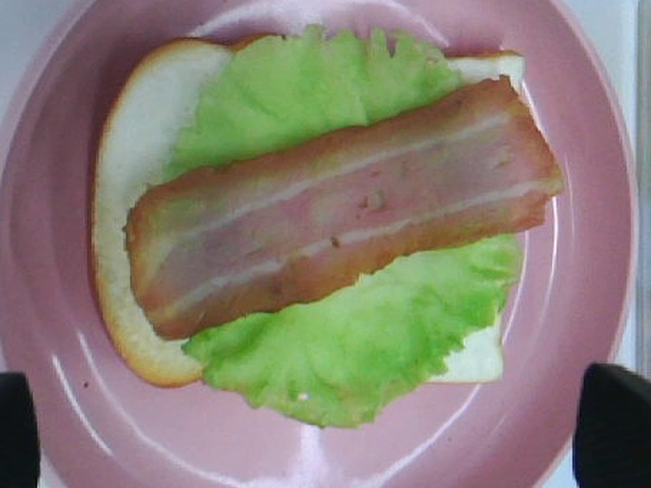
Give me the range from the camera to point 85,302. Round it. Reply in plain English.
Close to 20 cm.
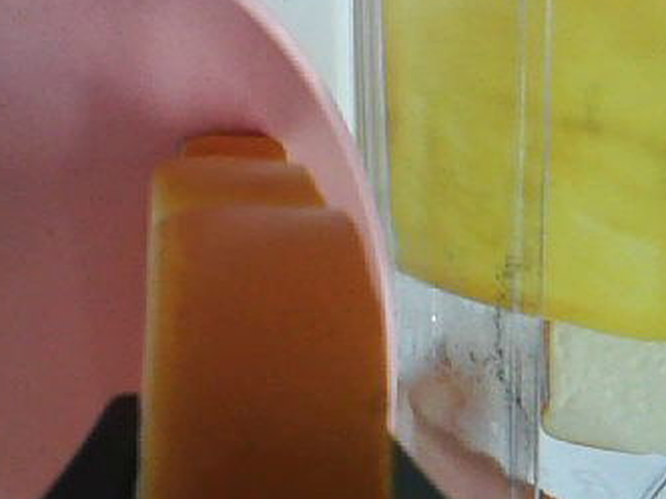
Give me the range from the camera to point 608,389. Round it. Reply in plain English.
Close to 35 cm.
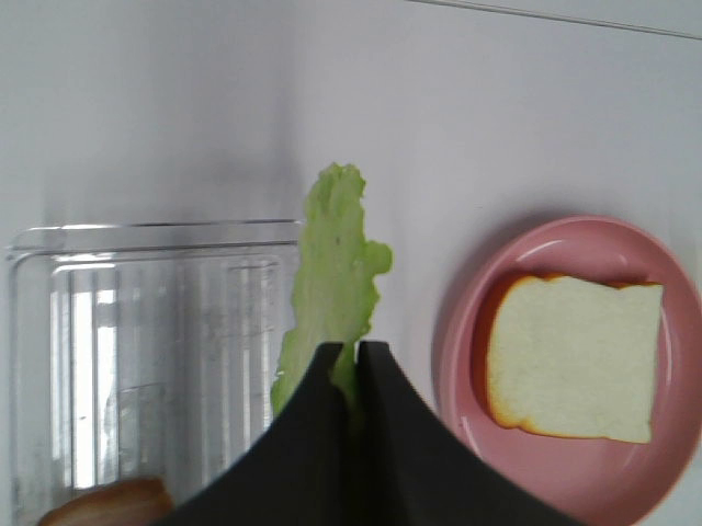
Give me the range from the camera to point 443,387. Round it. Reply in plain English.
Close to 33 cm.
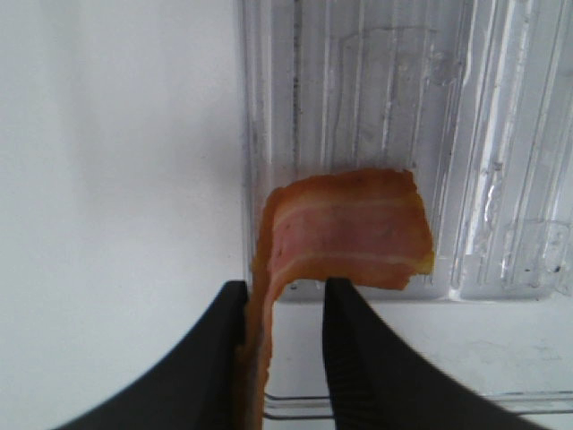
Give me the range from the camera to point 332,296. Round it. Reply in plain English.
Close to 11 cm.
